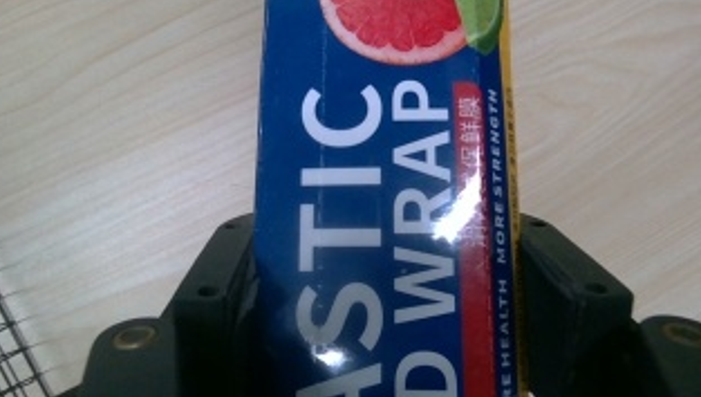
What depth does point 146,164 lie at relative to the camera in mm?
228

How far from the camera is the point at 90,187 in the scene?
0.223 meters

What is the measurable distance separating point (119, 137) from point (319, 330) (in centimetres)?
18.8

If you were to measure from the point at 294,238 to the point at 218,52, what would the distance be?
183 millimetres

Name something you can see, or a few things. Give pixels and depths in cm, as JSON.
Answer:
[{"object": "box", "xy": [386, 227], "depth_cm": 8.3}]

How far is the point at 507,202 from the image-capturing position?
86 mm

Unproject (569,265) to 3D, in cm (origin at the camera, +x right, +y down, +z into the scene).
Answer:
(3.5, 1.1, 7.8)

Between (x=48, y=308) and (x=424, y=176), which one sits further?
(x=48, y=308)

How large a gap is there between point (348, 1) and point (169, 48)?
0.171 metres

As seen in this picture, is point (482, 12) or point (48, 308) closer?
point (482, 12)

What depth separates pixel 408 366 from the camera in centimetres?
7.8

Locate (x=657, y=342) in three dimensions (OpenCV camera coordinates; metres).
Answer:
(0.041, 0.019, 0.065)

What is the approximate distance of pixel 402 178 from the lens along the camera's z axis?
0.085m

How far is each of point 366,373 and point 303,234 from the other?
0.025 metres

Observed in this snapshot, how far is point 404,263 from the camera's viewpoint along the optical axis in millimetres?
82

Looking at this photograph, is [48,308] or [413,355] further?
[48,308]

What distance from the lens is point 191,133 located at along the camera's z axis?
0.765ft

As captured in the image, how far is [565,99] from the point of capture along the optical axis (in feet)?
0.871
